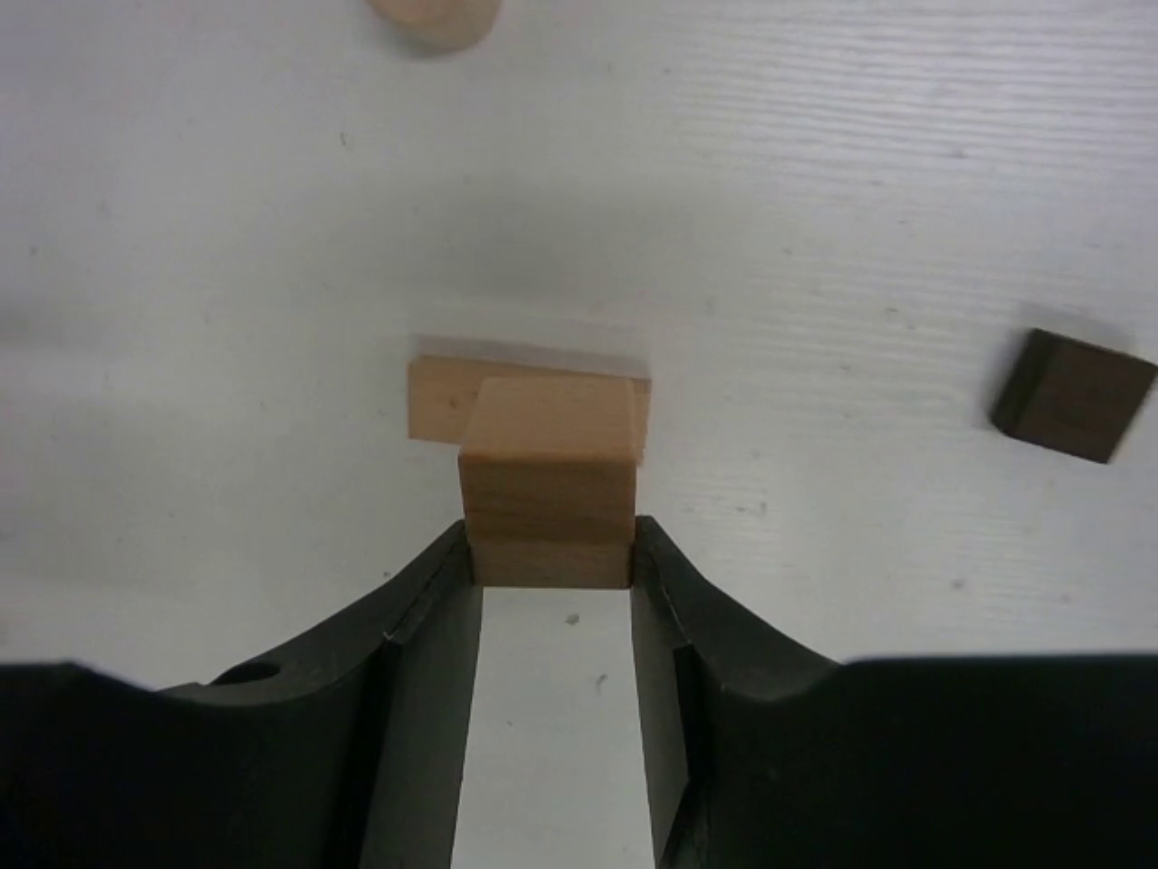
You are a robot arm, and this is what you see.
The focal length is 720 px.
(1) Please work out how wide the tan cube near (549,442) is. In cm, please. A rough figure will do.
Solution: It measures about 3 cm.
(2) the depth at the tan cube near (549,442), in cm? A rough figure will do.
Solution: It's about 13 cm away.
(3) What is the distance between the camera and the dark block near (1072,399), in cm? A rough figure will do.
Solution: 19 cm or so.
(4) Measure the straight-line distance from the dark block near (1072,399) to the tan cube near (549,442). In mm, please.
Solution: That's roughly 154 mm.
